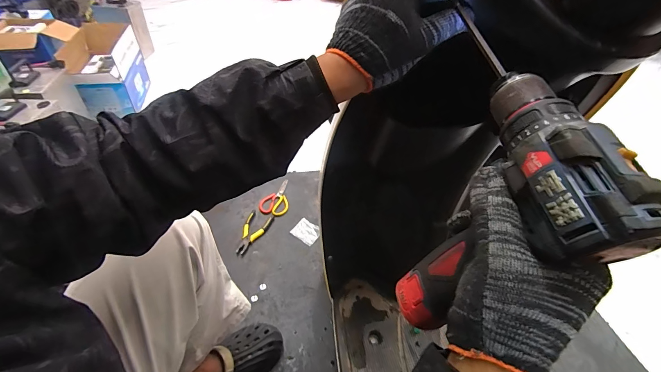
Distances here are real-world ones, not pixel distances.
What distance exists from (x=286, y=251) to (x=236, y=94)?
85.8 centimetres

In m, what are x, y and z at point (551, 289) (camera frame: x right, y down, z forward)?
(0.131, 0.061, 0.184)

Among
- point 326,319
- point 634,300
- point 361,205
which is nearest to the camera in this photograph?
point 361,205

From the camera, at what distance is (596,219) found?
0.158 meters

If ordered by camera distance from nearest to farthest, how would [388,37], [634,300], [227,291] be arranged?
1. [388,37]
2. [227,291]
3. [634,300]

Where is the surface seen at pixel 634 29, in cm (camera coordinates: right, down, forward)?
(25.1, -12.9, 25.6)

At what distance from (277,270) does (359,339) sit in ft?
1.612

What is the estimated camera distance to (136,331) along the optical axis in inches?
18.10

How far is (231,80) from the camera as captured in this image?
0.981 ft

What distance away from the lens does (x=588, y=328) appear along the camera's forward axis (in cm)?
94.5

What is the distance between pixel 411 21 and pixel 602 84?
368mm

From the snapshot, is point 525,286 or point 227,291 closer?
point 525,286

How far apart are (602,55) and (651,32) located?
0.108 ft

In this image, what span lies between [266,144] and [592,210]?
0.842ft

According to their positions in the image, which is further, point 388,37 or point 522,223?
point 388,37

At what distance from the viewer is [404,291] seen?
28.5 centimetres

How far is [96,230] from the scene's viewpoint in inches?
10.90

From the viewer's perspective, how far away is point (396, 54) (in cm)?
29.5

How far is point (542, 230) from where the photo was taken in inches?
7.23

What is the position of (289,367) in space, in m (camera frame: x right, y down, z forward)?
(-0.108, 0.480, 0.819)

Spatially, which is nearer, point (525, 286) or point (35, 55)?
point (525, 286)

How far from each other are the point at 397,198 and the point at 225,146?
370 mm

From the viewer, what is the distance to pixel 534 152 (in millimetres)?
190
